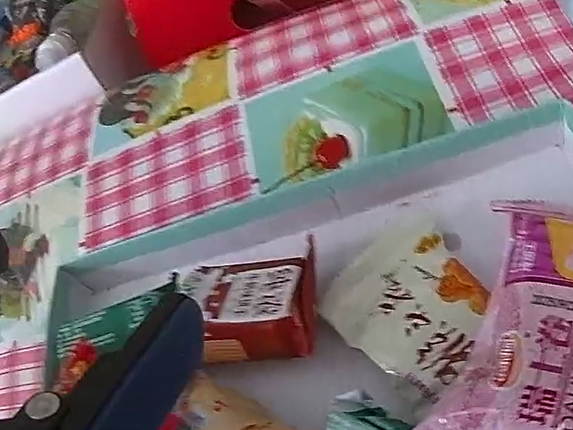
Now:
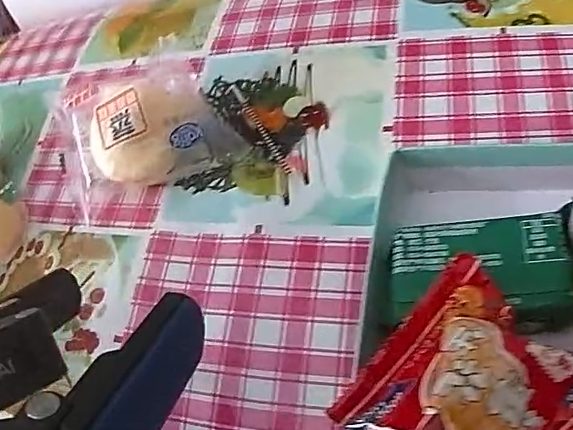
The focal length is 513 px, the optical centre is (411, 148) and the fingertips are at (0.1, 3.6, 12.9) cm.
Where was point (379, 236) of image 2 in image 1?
[50, 334]
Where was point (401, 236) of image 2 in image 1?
[60, 331]
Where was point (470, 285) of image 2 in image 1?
[82, 361]
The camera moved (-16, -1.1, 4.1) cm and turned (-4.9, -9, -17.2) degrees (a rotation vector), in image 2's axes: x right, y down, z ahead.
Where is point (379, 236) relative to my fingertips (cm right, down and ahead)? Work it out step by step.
In image 1: (50, 334)
Lens distortion: too large to triangulate
Depth ≈ 20.5 cm
Right of the camera = (x − centre x) × depth / focal length = (379 − 411) × 20.5 / 513 = -1.3 cm
Down from the camera = (y − centre y) × depth / focal length = (236 − 148) × 20.5 / 513 = 3.5 cm
Offset = (right, down, depth) − fingertips = (-1.3, 3.5, 20.5) − (0.1, 3.6, 12.9) = (-1.4, -0.1, 7.6) cm
Would closing now pinch that exact spot? no
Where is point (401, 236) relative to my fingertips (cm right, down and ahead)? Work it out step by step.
In image 1: (60, 331)
Lens distortion: too large to triangulate
Depth ≈ 20.0 cm
Right of the camera = (x − centre x) × depth / focal length = (401 − 411) × 20.0 / 513 = -0.4 cm
Down from the camera = (y − centre y) × depth / focal length = (236 − 148) × 20.0 / 513 = 3.4 cm
Offset = (right, down, depth) − fingertips = (-0.4, 3.4, 20.0) − (0.1, 3.6, 12.9) = (-0.5, -0.2, 7.1) cm
Would closing now pinch that exact spot? no
